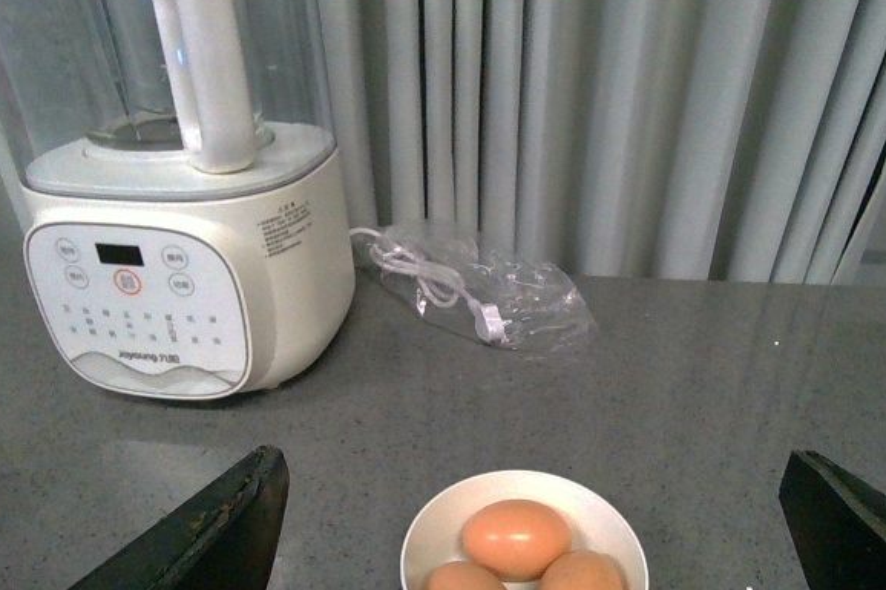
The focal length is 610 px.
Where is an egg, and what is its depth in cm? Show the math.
Location: (512, 537)
Opposite edges: (487, 506), (544, 569)
Apparent span = √((544 − 487)² + (569 − 506)²) = 85 px
Actual span ≈ 4.3 cm
Depth = focal length × actual span ÷ apparent span = 610 × 4.3 ÷ 85 = 30.9 cm
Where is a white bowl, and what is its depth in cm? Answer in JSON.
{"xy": [601, 529], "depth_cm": 31.9}
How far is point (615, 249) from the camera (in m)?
0.672
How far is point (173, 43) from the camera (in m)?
0.358
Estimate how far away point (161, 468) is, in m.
0.405
